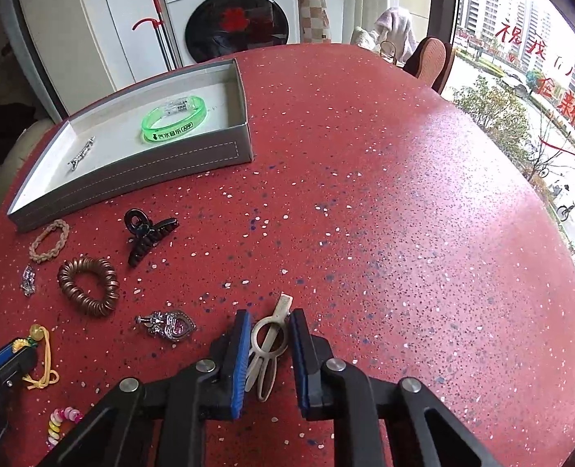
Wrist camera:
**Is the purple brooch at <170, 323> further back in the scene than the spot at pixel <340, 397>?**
Yes

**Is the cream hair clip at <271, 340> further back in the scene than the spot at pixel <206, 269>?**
No

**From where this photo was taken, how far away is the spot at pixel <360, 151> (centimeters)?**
Approx. 20.7 cm

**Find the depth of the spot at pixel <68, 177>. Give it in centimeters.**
Approx. 21.7 cm

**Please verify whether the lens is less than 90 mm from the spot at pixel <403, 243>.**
No

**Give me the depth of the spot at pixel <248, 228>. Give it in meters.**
Approx. 0.163 m

